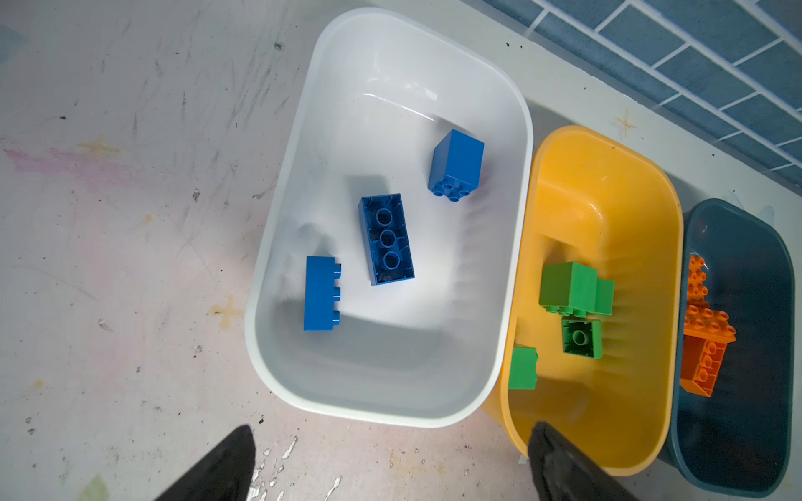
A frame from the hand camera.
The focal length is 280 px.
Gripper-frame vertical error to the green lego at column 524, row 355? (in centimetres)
Down: 7.5 centimetres
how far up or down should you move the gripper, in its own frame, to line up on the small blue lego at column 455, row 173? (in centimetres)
Up: 5.1 centimetres
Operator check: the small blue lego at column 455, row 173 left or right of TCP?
Right
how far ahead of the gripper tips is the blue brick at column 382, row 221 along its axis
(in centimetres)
15.4 centimetres
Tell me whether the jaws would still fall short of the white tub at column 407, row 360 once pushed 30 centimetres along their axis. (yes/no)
No
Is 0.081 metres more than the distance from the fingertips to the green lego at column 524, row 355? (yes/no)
No
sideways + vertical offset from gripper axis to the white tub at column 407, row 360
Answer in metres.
Right: 0.015 metres, down: 0.081 metres
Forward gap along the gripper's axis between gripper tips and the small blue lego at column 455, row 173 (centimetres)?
17.1 centimetres
